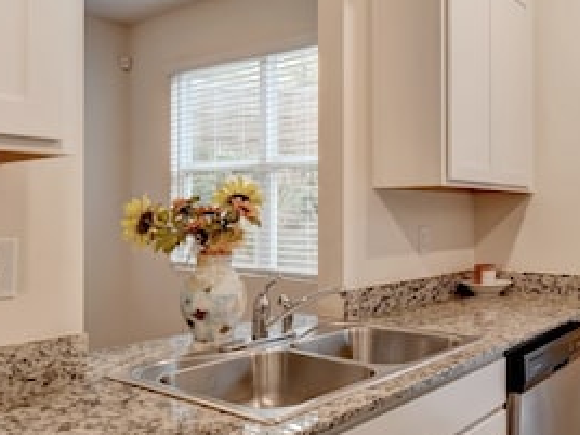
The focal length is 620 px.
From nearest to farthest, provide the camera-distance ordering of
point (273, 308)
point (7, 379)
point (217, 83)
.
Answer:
point (7, 379)
point (273, 308)
point (217, 83)

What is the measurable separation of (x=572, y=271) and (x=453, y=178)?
86cm

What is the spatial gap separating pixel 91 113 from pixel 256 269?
1.72 meters

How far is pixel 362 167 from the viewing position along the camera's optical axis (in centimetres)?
228

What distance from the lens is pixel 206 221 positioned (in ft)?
5.95

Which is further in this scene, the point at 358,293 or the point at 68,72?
the point at 358,293

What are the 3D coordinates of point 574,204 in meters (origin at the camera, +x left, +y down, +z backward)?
(-1.25, -0.06, -2.56)

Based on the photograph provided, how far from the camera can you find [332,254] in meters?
2.23

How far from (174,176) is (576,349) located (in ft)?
9.79

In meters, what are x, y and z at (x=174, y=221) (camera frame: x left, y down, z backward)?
(0.31, 0.01, -1.82)

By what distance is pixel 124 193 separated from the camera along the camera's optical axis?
476cm

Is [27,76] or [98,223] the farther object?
[98,223]

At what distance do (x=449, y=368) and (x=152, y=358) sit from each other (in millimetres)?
771

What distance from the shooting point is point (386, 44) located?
2.27 m

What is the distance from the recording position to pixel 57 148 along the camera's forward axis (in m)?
1.21

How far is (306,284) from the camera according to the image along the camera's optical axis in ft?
11.6

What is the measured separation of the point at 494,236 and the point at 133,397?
6.48 feet

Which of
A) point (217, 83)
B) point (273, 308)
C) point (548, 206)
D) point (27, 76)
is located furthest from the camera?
point (217, 83)

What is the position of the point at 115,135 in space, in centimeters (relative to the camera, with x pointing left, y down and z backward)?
(119, -59, -466)

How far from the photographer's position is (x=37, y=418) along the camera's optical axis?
1268 mm

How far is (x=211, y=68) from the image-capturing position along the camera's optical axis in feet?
13.5

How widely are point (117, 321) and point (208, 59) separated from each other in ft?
6.34

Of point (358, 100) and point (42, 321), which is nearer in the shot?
point (42, 321)
